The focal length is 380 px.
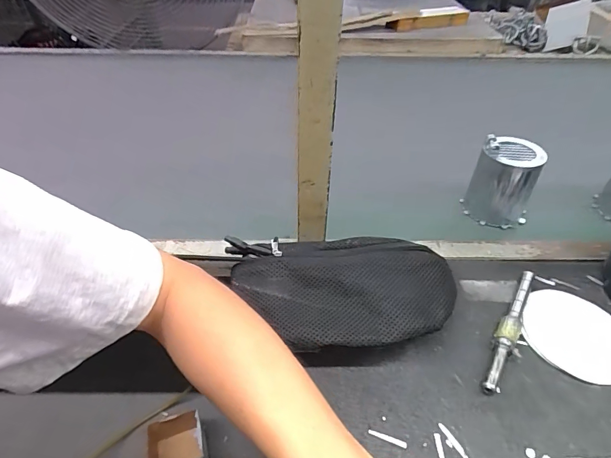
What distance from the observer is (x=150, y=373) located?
119.8cm

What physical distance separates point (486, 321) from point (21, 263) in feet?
1.55

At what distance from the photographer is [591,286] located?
0.51 meters

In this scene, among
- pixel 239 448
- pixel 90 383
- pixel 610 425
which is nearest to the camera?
pixel 610 425

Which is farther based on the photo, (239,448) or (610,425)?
(239,448)

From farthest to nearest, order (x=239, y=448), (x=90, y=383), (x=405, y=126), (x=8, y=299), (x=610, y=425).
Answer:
1. (x=405, y=126)
2. (x=90, y=383)
3. (x=239, y=448)
4. (x=610, y=425)
5. (x=8, y=299)

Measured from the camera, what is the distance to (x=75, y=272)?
0.786ft

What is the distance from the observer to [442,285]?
43.6 centimetres

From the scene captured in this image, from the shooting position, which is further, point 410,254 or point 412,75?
point 412,75

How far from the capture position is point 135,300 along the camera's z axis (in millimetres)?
270

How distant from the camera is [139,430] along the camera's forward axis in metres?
1.01

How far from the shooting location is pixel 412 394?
40.0cm

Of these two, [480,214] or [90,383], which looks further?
[90,383]

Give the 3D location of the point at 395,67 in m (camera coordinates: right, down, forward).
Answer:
(0.285, -0.512, 1.196)

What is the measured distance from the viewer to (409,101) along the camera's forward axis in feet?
4.17

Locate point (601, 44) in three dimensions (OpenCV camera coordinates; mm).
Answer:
(997, -622, 1271)

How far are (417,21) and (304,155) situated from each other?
103.3 centimetres

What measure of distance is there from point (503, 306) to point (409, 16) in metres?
1.08

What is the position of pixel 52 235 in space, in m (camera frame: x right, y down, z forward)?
(-0.154, 0.004, 0.229)

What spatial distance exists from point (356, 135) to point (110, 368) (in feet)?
4.03

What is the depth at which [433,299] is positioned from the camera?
42.4 cm

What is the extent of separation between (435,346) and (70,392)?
1197mm

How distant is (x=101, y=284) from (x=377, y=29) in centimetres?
126.1
